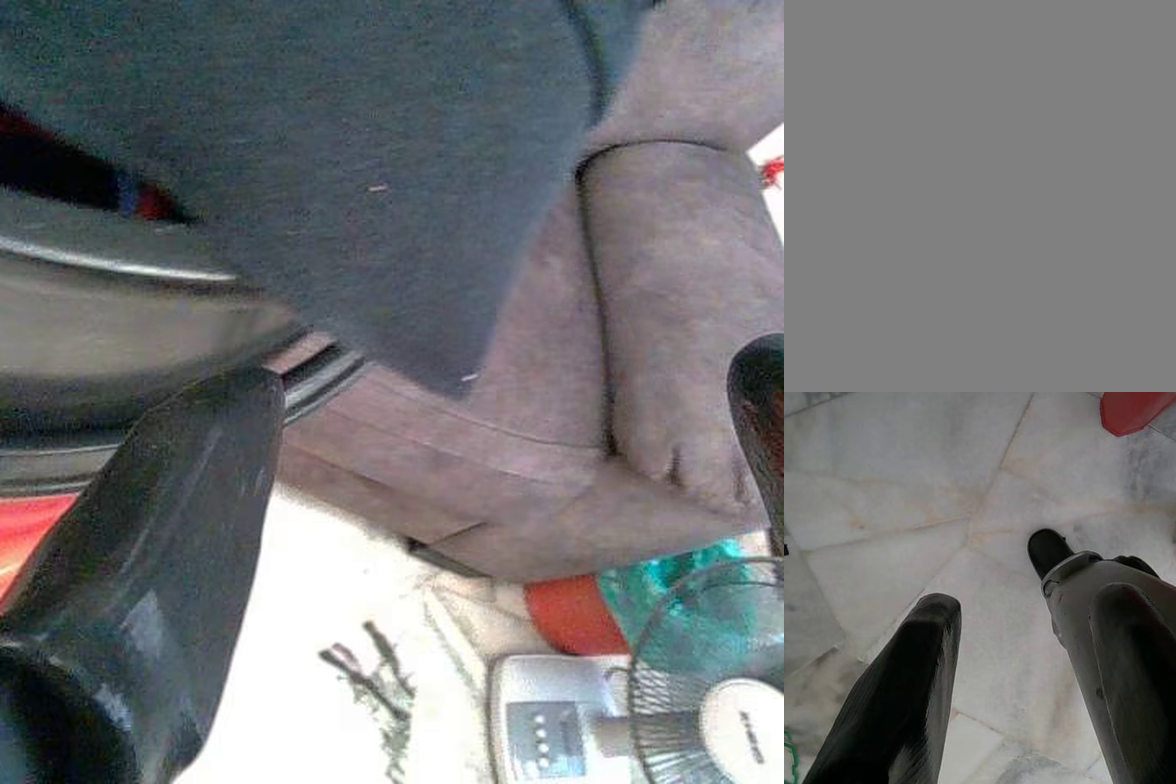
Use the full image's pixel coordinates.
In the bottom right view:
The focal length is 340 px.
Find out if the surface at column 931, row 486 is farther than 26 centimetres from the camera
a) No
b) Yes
b) Yes
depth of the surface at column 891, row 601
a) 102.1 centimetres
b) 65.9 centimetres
b) 65.9 centimetres
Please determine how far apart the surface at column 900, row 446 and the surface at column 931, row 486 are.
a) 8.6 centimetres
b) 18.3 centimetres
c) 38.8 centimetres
a) 8.6 centimetres
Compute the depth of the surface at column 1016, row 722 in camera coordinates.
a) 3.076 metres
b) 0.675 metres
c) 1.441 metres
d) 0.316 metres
b) 0.675 metres
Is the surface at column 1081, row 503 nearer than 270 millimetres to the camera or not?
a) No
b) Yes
a) No
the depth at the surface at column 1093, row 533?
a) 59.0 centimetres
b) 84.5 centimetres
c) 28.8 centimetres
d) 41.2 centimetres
a) 59.0 centimetres
